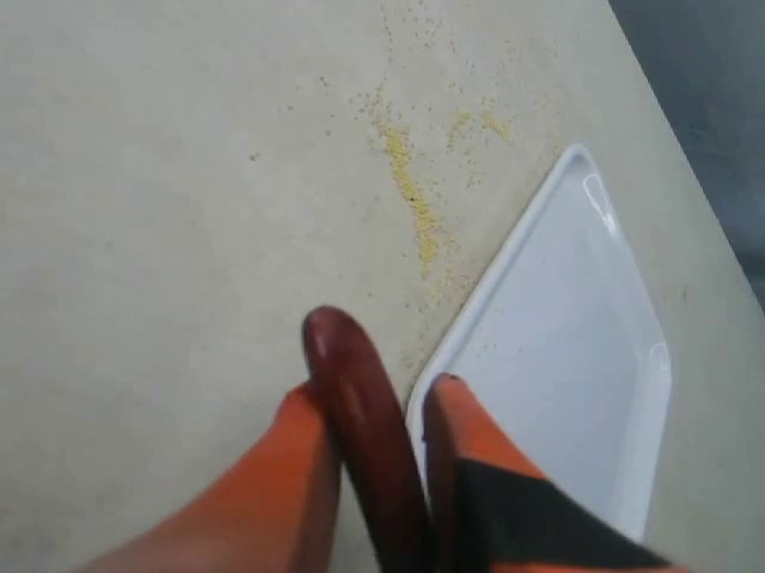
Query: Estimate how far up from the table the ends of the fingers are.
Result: 5.9 cm.
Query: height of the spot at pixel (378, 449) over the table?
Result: 7.1 cm.
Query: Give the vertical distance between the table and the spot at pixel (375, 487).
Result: 6.9 cm.
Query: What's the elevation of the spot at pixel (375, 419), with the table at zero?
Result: 7.1 cm.
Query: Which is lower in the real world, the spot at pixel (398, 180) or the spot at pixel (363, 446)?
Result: The spot at pixel (398, 180).
